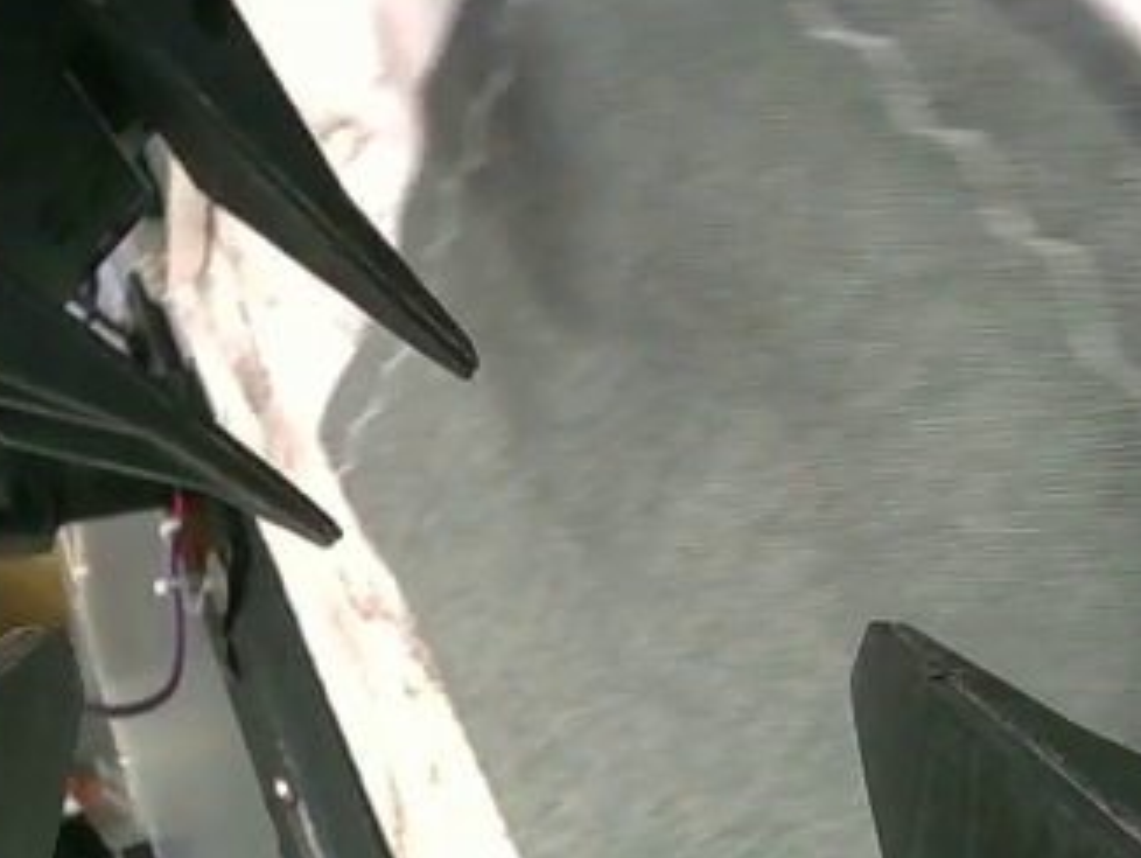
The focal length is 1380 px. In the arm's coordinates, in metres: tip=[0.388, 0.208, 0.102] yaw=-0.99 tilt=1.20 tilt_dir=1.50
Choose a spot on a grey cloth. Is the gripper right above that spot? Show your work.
Grey cloth: pixel (876, 302)
Going straight down, the gripper lands at: (1037, 541)
Error right in the picture: about -0.033 m
Error up in the picture: about 0.028 m
Picture right, in the arm's axes = (cos(yaw), sin(yaw)) = (cos(-0.99), sin(-0.99)) = (0.549, -0.836)
Picture up, in the arm's axes = (-sin(yaw), cos(yaw)) = (0.836, 0.549)
Move = error right * picture right + error up * picture up = -0.033 * (0.549, -0.836) + 0.028 * (0.836, 0.549) = (0.005, 0.043) m
New position = tip + move = (0.388, 0.208) + (0.005, 0.043) = (0.393, 0.251) m
Distance to move = sqrt(0.005^2 + 0.043^2) = 0.043 m
Lined up (within 0.02 m)? 0.043 >= 0.02, so no
